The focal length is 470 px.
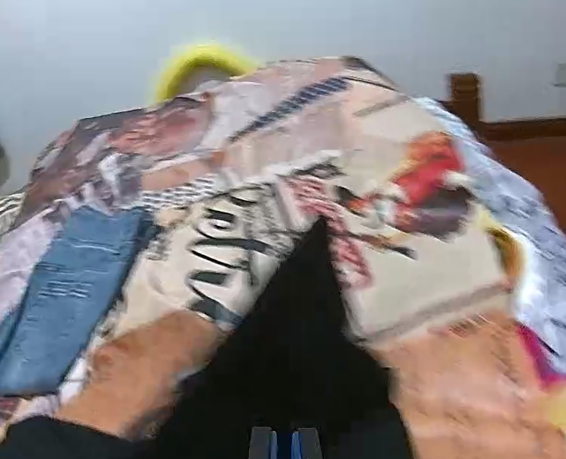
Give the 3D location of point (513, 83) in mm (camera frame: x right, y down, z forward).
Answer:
(816, -565, 1505)

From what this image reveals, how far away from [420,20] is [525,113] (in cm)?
53.4

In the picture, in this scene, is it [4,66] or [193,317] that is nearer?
[193,317]

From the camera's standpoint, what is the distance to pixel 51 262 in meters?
0.627

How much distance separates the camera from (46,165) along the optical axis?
0.835 m

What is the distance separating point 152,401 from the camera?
34.1cm

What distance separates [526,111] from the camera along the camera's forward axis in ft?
5.145

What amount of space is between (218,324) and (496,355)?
23.2 centimetres

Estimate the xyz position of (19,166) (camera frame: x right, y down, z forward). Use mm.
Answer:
(-1032, -298, 1659)

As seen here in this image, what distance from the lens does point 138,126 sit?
824 mm

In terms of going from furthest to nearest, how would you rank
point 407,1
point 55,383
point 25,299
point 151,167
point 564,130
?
point 564,130 > point 407,1 > point 151,167 > point 25,299 > point 55,383

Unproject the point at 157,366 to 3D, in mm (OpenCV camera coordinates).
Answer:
(-107, 113, 375)

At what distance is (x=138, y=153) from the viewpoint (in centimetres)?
77.1

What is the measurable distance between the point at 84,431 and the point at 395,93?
0.568 m

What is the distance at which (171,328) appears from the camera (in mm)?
384

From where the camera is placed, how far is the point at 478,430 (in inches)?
10.23

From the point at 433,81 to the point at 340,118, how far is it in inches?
41.64

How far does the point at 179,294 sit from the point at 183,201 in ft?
0.964

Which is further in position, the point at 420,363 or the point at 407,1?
the point at 407,1

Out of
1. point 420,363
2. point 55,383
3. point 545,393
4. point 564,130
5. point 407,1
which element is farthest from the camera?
point 564,130

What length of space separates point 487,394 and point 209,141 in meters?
0.586

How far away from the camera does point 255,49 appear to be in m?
1.472

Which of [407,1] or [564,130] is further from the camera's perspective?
[564,130]
